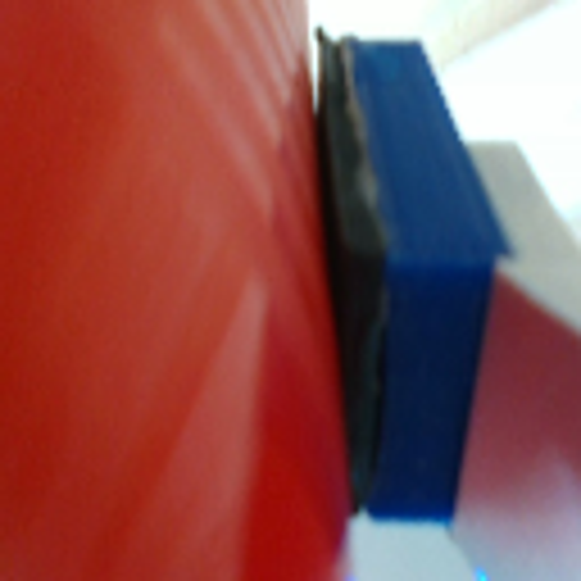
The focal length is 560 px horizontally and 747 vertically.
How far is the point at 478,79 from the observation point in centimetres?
23.8

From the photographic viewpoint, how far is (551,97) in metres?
0.247

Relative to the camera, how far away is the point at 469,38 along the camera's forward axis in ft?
0.755

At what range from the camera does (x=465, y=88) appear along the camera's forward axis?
9.45 inches

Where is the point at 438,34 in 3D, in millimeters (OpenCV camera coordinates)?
(59, -77, 229)

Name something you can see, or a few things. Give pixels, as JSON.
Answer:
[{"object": "red cup", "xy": [161, 297]}]

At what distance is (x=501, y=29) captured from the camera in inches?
9.07

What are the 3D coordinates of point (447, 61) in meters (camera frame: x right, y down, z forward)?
(0.065, -0.071, 0.234)

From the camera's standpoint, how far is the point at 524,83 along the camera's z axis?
0.241 m

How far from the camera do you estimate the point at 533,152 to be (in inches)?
10.15

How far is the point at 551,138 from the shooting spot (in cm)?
25.5
